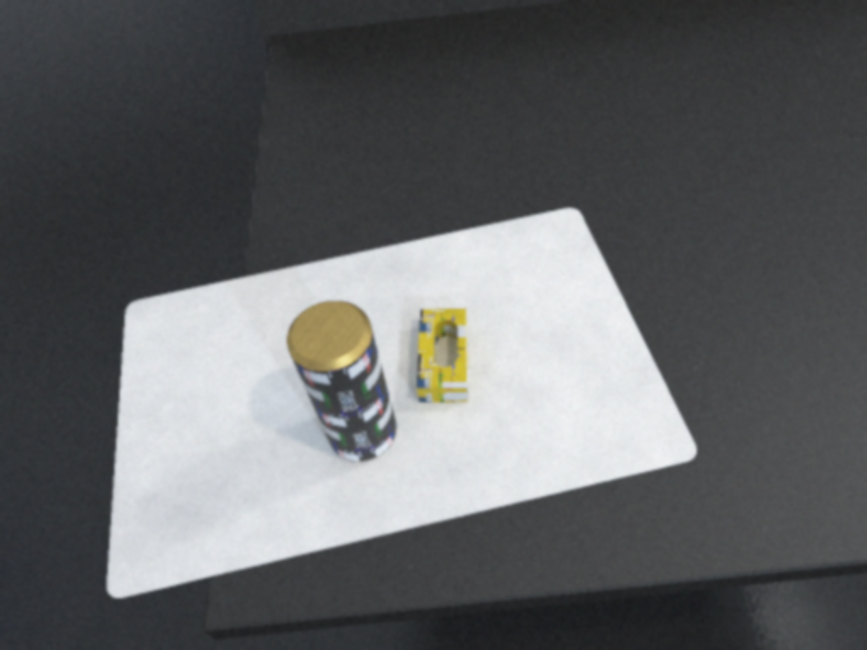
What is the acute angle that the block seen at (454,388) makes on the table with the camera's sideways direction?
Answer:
89 deg
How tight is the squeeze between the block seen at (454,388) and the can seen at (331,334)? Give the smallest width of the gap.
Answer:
0.9 inches
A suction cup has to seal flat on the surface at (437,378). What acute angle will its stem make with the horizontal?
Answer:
89 deg
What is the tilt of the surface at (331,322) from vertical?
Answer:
90 deg
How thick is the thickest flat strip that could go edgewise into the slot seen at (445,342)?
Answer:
0.8 inches
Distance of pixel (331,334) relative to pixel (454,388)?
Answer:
5.3 inches
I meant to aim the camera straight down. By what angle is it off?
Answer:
36 deg
